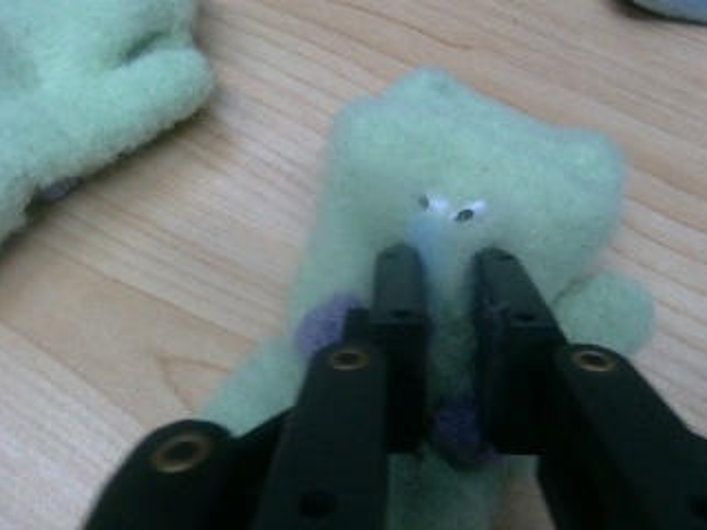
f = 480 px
Question: camera to the spot at <210, 56> distance pls
In centimetres, please. Use a full sentence.
Answer: The range from the camera to the spot at <210, 56> is 15.3 centimeters.

Question: how far is the spot at <484, 100> from the spot at <584, 34> in real life
In centimetres, please. Use a full sentence.
Answer: The 3D distance between the spot at <584, 34> and the spot at <484, 100> comes to 8.4 centimeters.

Question: Estimate the distance between the camera and the spot at <34, 131>. In centimetres, please. Use a full sentence.
Answer: In camera coordinates, the spot at <34, 131> has a depth of 11.4 centimeters.

Question: Distance from the spot at <34, 131> to the spot at <586, 76> in centimetres? Use a full sentence.
Answer: The segment joining the spot at <586, 76> and the spot at <34, 131> has a length of 15.5 centimeters.

Question: Along the viewing direction, how far away is the spot at <409, 500> in centimetres? Use a full sentence.
Answer: Looking through the camera, the spot at <409, 500> is about 7.7 centimeters away.

Question: nearer the camera? the spot at <586, 76> or the spot at <484, 100>
Use a full sentence.
Answer: In the comparison between the spot at <586, 76> and the spot at <484, 100>, the closer to the camera is the spot at <484, 100>.

Question: What's the camera depth reading for the spot at <584, 34> in centimetres? Use a full sentence.
Answer: In camera coordinates, the spot at <584, 34> has a depth of 15.8 centimeters.

Question: In this picture, how far from the camera is the spot at <188, 383> in centimetres? Use a full sentence.
Answer: Seen from the camera, the spot at <188, 383> lies at a depth of 11.1 centimeters.

